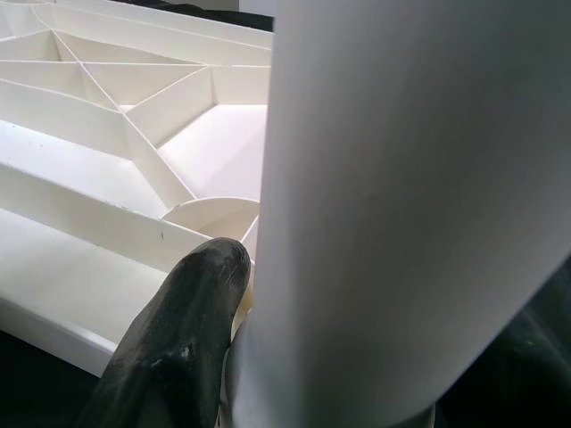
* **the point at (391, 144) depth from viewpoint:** 1.7 in
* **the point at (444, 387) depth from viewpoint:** 2.4 in
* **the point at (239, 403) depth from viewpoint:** 2.6 in
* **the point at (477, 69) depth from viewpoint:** 1.5 in
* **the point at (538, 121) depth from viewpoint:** 1.6 in
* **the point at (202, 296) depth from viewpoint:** 2.6 in
